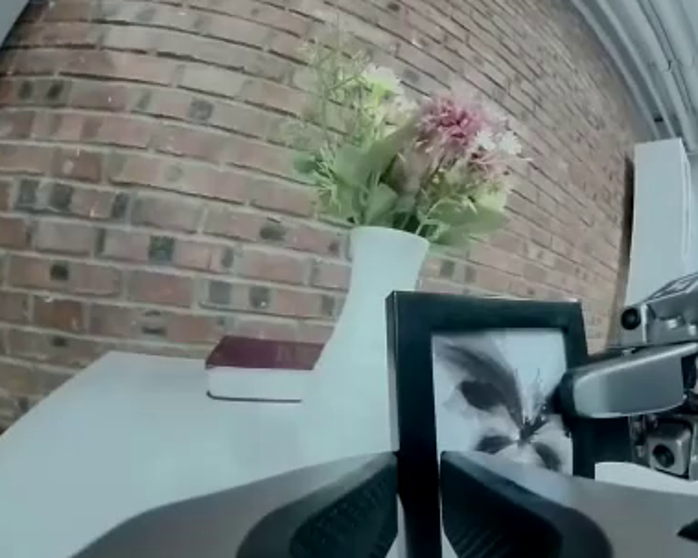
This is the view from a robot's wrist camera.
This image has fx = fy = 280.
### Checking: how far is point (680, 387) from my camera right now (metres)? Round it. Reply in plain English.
Measured from the camera, point (680, 387) is 0.07 m away.

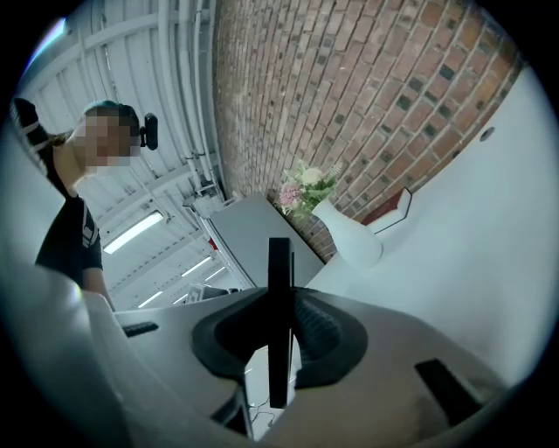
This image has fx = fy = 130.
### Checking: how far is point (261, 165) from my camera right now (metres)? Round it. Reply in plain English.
Measured from the camera, point (261, 165) is 1.06 m away.

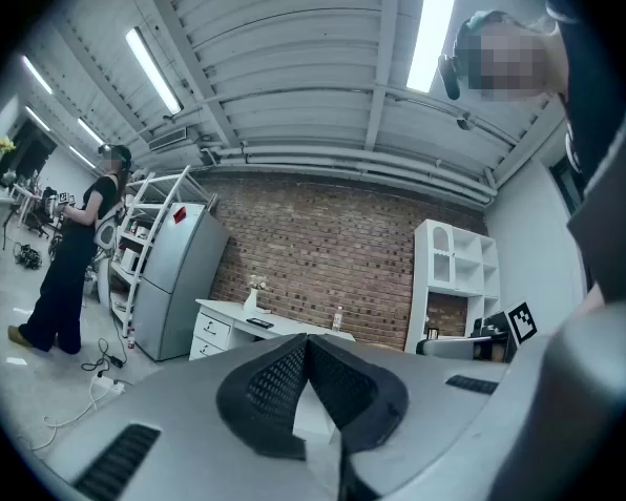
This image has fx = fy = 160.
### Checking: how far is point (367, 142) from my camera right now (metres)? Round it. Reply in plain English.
Measured from the camera, point (367, 142) is 1.57 m away.

